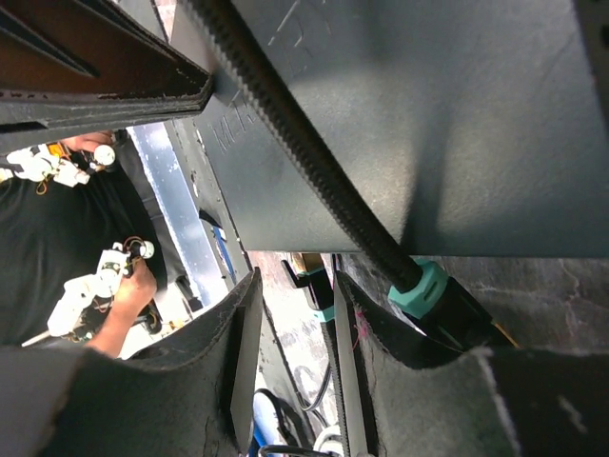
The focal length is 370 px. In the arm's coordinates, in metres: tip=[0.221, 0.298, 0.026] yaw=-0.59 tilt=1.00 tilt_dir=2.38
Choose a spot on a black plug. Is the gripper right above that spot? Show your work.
Black plug: at (314, 278)
Where the gripper would land: (297, 281)
Error right in the picture: about 0.006 m
Error up in the picture: about 0.004 m
Picture right, in the arm's axes = (cos(yaw), sin(yaw)) = (cos(-0.59), sin(-0.59)) = (0.831, -0.556)
Picture up, in the arm's axes = (-sin(yaw), cos(yaw)) = (0.556, 0.831)
Move = error right * picture right + error up * picture up = 0.006 * (0.831, -0.556) + 0.004 * (0.556, 0.831) = (0.007, 0.000) m
Goal = tip + move = (0.221, 0.298) + (0.007, 0.000) = (0.228, 0.298) m
Length of the move = sqrt(0.007^2 + 0.000^2) = 0.007 m
Lined up (within 0.02 m)? 0.007 < 0.02, so yes
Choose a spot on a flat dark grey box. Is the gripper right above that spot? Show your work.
Flat dark grey box: at (428, 124)
Where the gripper would land: (297, 281)
Error right in the picture: about 0.050 m
Error up in the picture: about 0.089 m
Picture right, in the arm's axes = (cos(yaw), sin(yaw)) = (cos(-0.59), sin(-0.59)) = (0.831, -0.556)
Picture up, in the arm's axes = (-sin(yaw), cos(yaw)) = (0.556, 0.831)
Move = error right * picture right + error up * picture up = 0.050 * (0.831, -0.556) + 0.089 * (0.556, 0.831) = (0.091, 0.046) m
Goal = tip + move = (0.221, 0.298) + (0.091, 0.046) = (0.312, 0.344) m
Length of the move = sqrt(0.091^2 + 0.046^2) = 0.102 m
Lined up (within 0.02 m)? 0.102 >= 0.02, so no
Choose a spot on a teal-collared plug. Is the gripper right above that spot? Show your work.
Teal-collared plug: at (421, 288)
Where the gripper would land: (297, 281)
Error right in the picture: about 0.053 m
Error up in the picture: about 0.050 m
Picture right, in the arm's axes = (cos(yaw), sin(yaw)) = (cos(-0.59), sin(-0.59)) = (0.831, -0.556)
Picture up, in the arm's axes = (-sin(yaw), cos(yaw)) = (0.556, 0.831)
Move = error right * picture right + error up * picture up = 0.053 * (0.831, -0.556) + 0.050 * (0.556, 0.831) = (0.072, 0.012) m
Goal = tip + move = (0.221, 0.298) + (0.072, 0.012) = (0.293, 0.310) m
Length of the move = sqrt(0.072^2 + 0.012^2) = 0.073 m
Lined up (within 0.02 m)? 0.073 >= 0.02, so no
